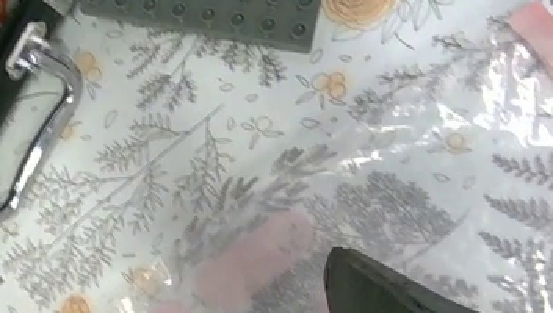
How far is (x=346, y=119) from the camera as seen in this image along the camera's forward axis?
36.5 centimetres

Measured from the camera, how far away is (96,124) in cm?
38.3

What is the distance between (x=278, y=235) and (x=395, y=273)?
225 mm

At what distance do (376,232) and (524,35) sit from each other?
0.391 feet

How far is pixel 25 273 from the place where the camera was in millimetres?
373

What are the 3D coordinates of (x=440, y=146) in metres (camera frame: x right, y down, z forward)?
(0.078, -0.004, 0.357)

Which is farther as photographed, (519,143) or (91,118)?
(91,118)

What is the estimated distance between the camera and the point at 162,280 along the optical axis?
36.2cm

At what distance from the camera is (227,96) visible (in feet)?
1.231

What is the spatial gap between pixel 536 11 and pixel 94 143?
0.776 feet

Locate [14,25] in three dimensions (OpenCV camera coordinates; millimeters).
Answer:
(-146, -74, 361)

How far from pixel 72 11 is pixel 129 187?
0.114 metres

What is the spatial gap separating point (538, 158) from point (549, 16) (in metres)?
0.070

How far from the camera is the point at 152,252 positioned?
1.199 feet

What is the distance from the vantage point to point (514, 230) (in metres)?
0.346

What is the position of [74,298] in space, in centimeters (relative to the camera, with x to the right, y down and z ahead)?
(-11.4, 8.0, 36.7)

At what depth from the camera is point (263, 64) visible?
0.376 m

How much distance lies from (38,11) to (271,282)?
195mm

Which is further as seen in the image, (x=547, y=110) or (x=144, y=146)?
(x=144, y=146)

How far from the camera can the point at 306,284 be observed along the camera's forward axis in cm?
35.3

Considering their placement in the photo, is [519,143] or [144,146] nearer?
[519,143]
